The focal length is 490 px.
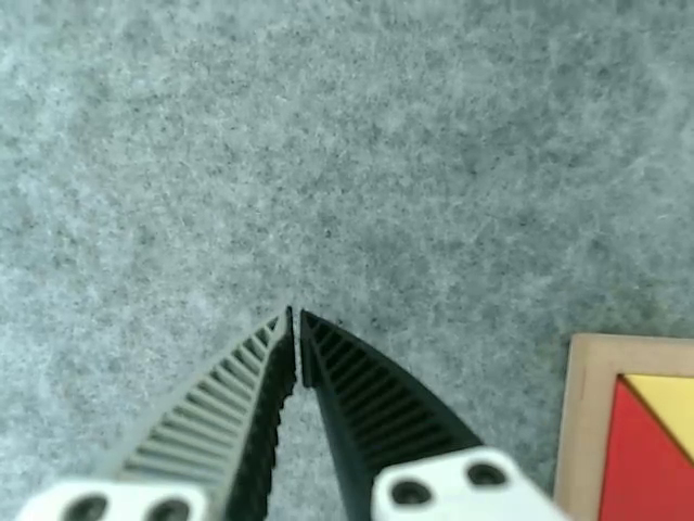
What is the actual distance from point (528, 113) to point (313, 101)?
63 millimetres

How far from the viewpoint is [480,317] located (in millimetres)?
150

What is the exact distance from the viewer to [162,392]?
0.492 ft

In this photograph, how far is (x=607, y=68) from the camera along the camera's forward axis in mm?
144

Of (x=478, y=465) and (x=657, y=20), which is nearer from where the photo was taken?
(x=478, y=465)

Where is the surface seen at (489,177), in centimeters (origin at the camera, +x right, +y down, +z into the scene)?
(4.3, -2.5, 14.6)

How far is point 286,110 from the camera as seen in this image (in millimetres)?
143

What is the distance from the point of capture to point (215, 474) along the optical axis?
0.08m

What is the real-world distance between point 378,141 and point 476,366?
0.07m

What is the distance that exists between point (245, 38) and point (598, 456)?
0.523 ft

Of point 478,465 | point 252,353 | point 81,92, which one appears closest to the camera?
point 478,465

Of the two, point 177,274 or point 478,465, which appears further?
point 177,274

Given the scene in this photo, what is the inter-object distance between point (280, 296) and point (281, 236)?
1.8 cm

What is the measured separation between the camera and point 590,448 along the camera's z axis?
0.474ft

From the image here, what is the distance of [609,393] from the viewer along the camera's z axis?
14.3 centimetres

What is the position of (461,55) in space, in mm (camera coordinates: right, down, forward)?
(34, -60, 143)

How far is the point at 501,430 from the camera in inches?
6.03

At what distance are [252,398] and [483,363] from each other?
84 mm

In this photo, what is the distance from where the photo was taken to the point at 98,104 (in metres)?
0.14

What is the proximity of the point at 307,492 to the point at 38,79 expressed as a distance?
14.6 cm

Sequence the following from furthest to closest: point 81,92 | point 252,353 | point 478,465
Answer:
point 81,92
point 252,353
point 478,465

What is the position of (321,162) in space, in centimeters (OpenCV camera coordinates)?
(-0.7, -2.9, 14.4)

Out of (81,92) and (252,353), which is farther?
(81,92)
